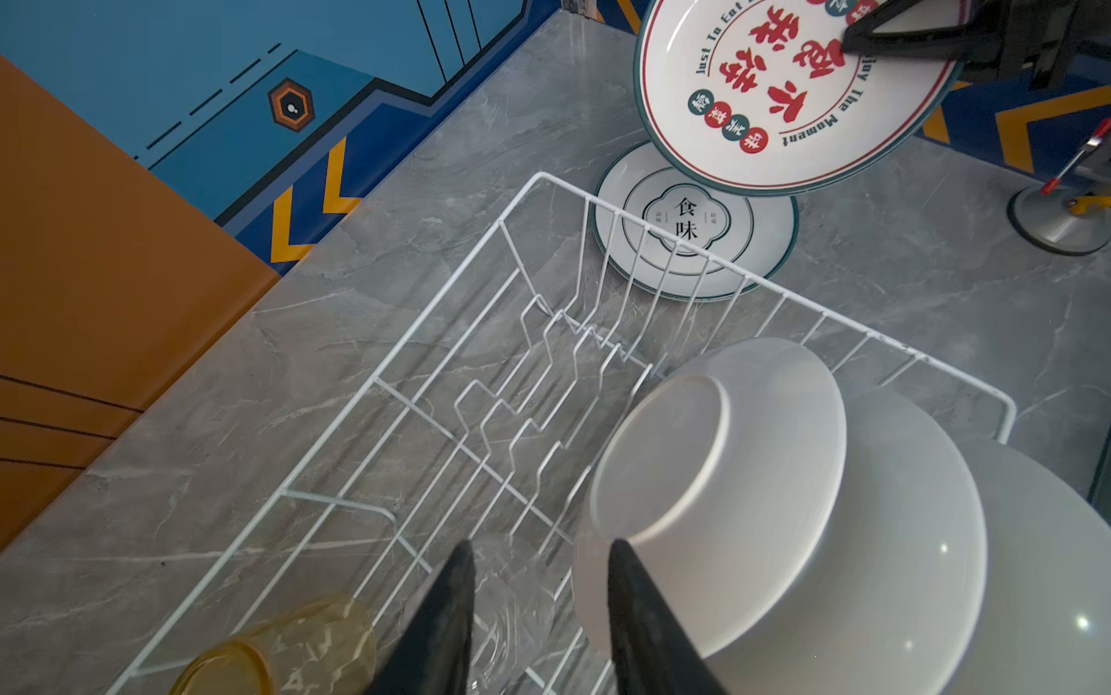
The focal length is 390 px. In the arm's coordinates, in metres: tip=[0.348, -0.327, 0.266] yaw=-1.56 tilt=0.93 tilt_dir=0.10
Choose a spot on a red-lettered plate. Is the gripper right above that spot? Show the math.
Red-lettered plate: at (775, 96)
Where the gripper would land: (576, 551)
Offset right in the image ≈ 0.165 m
Offset up in the image ≈ 0.278 m
Image right, in the arm's axes = (cos(yaw), sin(yaw)) = (cos(-1.56), sin(-1.56)) = (0.011, -1.000)
Image up, in the arm's axes = (-sin(yaw), cos(yaw)) = (1.000, 0.011)
Move = offset right · image right + offset up · image up = 0.165 · (0.011, -1.000) + 0.278 · (1.000, 0.011) = (0.280, -0.162) m
Target = tip + move = (0.348, -0.327) + (0.280, -0.162) = (0.628, -0.489) m
Length of the move = √(0.280² + (-0.162)²) = 0.323 m
Lined up (within 0.02 m)? 0.323 ≥ 0.02, so no
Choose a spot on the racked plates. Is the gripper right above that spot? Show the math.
Racked plates: at (721, 498)
Where the gripper would land: (576, 551)
Offset right in the image ≈ 0.074 m
Offset up in the image ≈ 0.021 m
Image right, in the arm's axes = (cos(yaw), sin(yaw)) = (cos(-1.56), sin(-1.56)) = (0.011, -1.000)
Image up, in the arm's axes = (-sin(yaw), cos(yaw)) = (1.000, 0.011)
Move = offset right · image right + offset up · image up = 0.074 · (0.011, -1.000) + 0.021 · (1.000, 0.011) = (0.022, -0.074) m
Target = tip + move = (0.348, -0.327) + (0.022, -0.074) = (0.370, -0.401) m
Length of the move = √(0.022² + (-0.074)²) = 0.077 m
Lined up (within 0.02 m)? 0.077 ≥ 0.02, so no
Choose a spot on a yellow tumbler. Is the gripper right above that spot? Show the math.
Yellow tumbler: at (282, 649)
Where the gripper would land: (576, 551)
Offset right in the image ≈ -0.172 m
Offset up in the image ≈ -0.046 m
Image right, in the arm's axes = (cos(yaw), sin(yaw)) = (cos(-1.56), sin(-1.56)) = (0.011, -1.000)
Image up, in the arm's axes = (-sin(yaw), cos(yaw)) = (1.000, 0.011)
Move = offset right · image right + offset up · image up = -0.172 · (0.011, -1.000) + (-0.046) · (1.000, 0.011) = (-0.048, 0.171) m
Target = tip + move = (0.348, -0.327) + (-0.048, 0.171) = (0.300, -0.156) m
Length of the move = √((-0.048)² + 0.171²) = 0.178 m
Lined up (within 0.02 m)? 0.178 ≥ 0.02, so no
